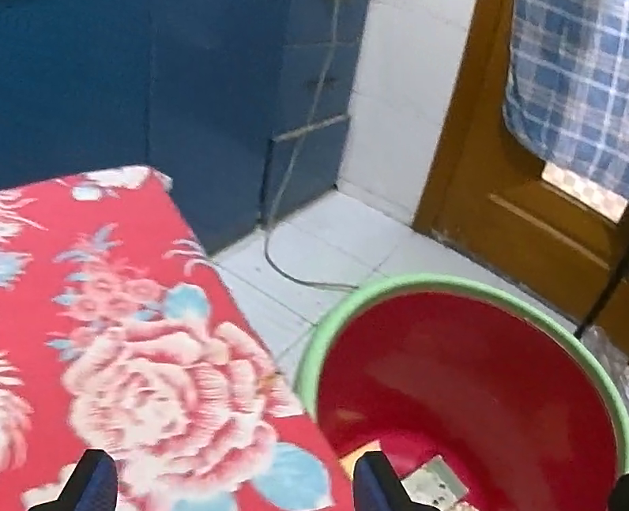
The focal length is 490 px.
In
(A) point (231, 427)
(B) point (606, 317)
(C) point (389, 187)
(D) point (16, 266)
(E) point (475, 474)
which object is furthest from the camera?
(C) point (389, 187)

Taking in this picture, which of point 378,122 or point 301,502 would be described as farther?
point 378,122

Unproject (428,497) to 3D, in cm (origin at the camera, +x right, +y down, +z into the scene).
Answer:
(12.7, 24.5, 45.7)

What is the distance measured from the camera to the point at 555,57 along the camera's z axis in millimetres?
1066

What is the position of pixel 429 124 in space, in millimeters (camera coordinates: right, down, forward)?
(339, -386, 1368)

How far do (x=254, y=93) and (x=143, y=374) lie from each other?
905mm

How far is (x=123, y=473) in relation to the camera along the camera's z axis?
0.627 feet

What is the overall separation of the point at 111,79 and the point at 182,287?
557mm

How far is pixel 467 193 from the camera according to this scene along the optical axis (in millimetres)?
1381

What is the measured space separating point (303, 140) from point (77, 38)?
0.76 m

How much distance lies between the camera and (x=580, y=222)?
1.22m

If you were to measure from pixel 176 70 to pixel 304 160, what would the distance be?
58.3cm

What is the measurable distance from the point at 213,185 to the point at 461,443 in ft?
2.58

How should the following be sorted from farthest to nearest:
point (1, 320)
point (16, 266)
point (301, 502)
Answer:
1. point (16, 266)
2. point (1, 320)
3. point (301, 502)

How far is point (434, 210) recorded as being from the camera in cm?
146.4

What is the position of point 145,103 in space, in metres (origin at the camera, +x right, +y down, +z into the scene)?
(-0.283, -0.274, 0.789)

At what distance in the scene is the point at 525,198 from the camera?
4.232 feet

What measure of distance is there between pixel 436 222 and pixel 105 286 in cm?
130.0

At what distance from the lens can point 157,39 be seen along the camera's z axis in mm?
742

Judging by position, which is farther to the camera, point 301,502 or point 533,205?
point 533,205

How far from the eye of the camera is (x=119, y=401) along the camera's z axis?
8.74 inches

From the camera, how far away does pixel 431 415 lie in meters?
0.48

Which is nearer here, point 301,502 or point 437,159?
point 301,502
